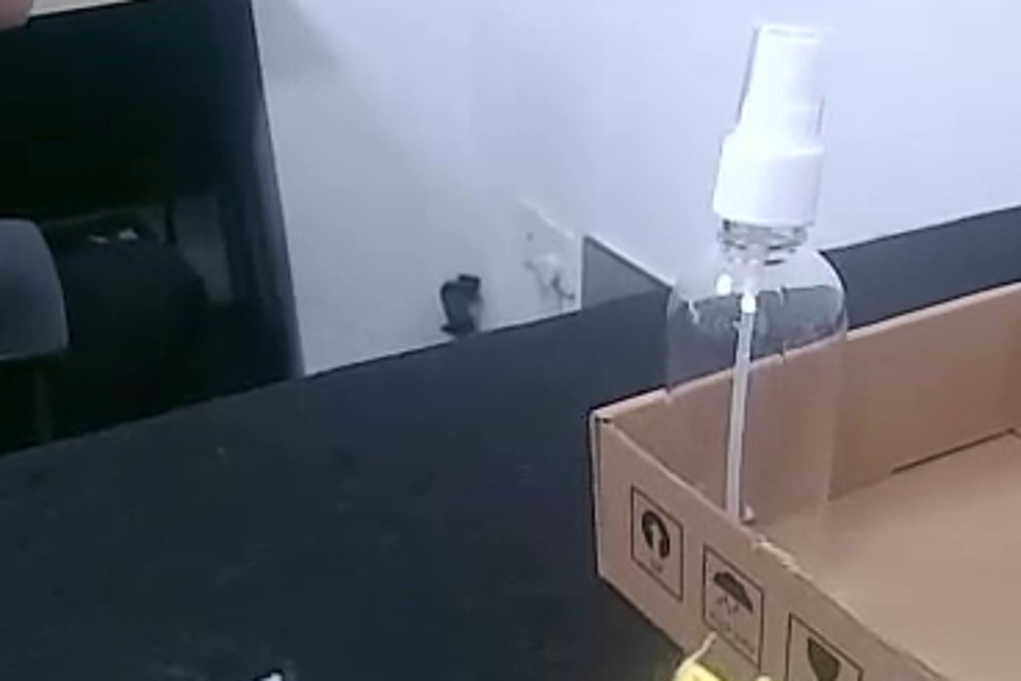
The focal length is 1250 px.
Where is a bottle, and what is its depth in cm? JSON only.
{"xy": [756, 311], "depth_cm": 31.0}
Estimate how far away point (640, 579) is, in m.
0.36
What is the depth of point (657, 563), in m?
0.35
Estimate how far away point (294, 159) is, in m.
1.68
